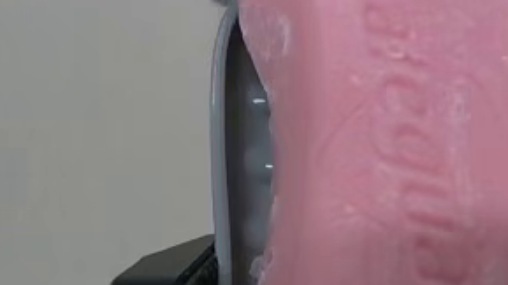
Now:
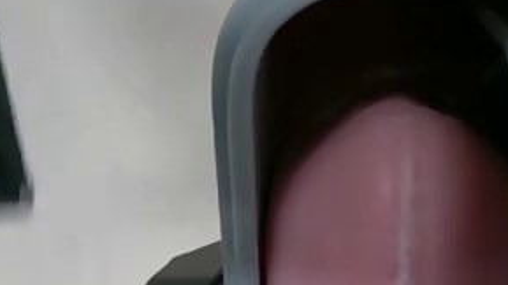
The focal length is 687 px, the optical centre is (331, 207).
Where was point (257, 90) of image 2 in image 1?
on the gripper
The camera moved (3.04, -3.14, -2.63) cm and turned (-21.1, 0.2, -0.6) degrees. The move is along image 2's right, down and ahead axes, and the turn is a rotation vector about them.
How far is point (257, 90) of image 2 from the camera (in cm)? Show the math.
Same point in image 1: it moves with the camera, so can't triangulate
Estimated depth ≈ 5.6 cm
